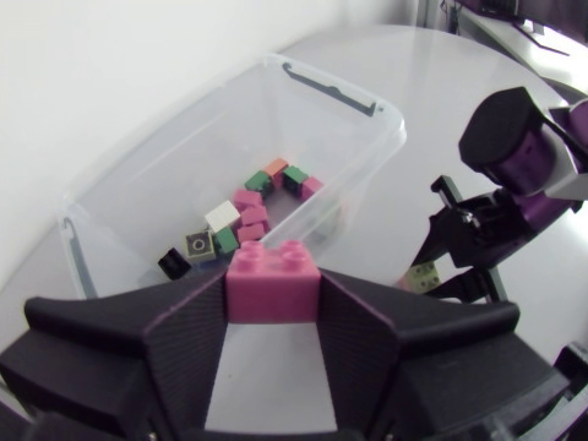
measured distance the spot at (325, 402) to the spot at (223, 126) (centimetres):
32.5
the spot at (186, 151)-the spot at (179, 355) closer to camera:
spot at (179, 355)
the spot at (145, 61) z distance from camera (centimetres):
38.6
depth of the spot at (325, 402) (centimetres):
25.3
